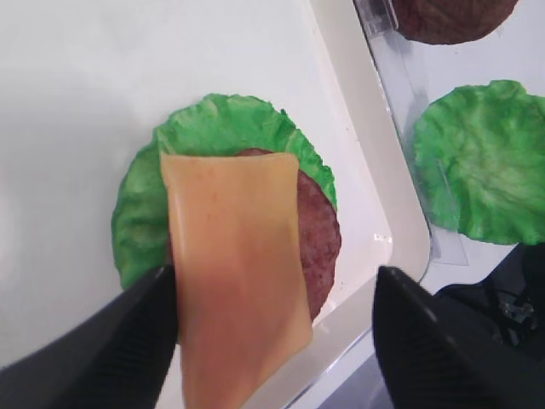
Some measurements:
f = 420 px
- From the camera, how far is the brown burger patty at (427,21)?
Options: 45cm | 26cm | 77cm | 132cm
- 26cm
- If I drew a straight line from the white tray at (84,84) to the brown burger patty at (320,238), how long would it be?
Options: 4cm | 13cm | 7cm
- 13cm
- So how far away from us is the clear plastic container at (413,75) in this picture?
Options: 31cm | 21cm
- 31cm
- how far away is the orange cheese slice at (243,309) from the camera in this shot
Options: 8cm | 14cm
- 14cm
